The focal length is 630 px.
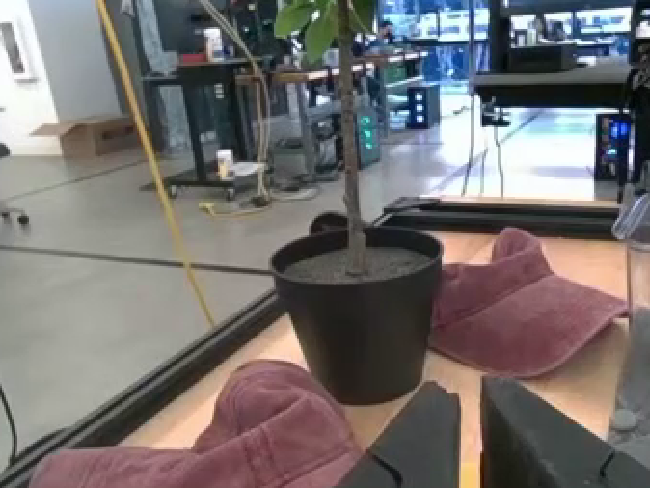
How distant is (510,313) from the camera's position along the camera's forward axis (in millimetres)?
454

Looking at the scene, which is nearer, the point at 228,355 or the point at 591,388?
the point at 591,388

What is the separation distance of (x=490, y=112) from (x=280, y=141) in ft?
13.000

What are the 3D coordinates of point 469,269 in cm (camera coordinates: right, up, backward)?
(11.3, -1.9, -47.5)

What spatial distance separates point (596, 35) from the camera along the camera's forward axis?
1414mm

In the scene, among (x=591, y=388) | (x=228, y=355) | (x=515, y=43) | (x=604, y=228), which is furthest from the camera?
(x=515, y=43)

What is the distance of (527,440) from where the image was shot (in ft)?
0.242

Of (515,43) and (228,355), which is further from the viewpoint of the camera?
(515,43)

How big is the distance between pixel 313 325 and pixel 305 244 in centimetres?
8.1

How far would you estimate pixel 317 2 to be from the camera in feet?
1.277

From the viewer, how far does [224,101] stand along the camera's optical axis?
501.7cm

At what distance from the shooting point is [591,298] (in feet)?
1.495

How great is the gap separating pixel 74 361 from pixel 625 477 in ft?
8.854

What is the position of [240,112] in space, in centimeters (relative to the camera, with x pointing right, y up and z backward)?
(-63.5, 100.6, -502.3)

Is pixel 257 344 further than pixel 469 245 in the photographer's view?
No

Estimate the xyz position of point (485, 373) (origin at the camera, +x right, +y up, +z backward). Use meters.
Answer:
(0.120, -0.096, -0.451)

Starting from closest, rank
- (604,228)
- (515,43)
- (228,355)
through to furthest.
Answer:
(228,355), (604,228), (515,43)

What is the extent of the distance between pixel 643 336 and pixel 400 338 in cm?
15.8

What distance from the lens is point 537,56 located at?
1308mm

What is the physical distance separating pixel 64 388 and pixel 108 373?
0.504 feet

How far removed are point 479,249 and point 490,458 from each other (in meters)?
0.641

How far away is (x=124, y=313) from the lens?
2.937m

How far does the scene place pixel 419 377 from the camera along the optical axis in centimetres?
45.1
